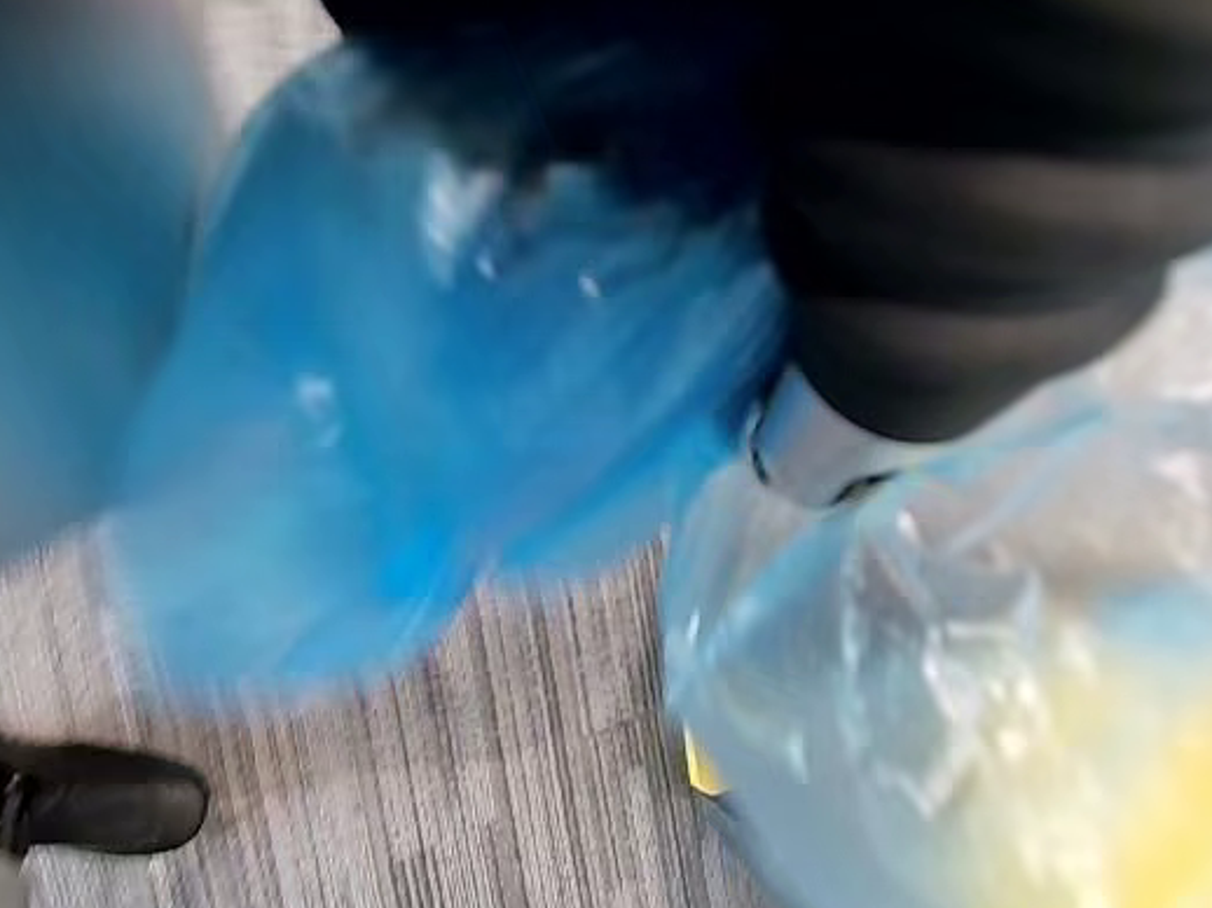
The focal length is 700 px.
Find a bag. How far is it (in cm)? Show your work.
Position in the image: (469, 384)
Endpoints: (354, 45), (485, 577)
Apparent span = sqrt((485 - 354)^2 + (577 - 45)^2) = 548 px
True span: about 7.5 cm
Depth = focal length * true span / apparent span = 700 * 7.5 / 548 = 9.6 cm
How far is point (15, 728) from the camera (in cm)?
48.5
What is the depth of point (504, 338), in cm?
8.3
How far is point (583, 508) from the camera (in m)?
0.103
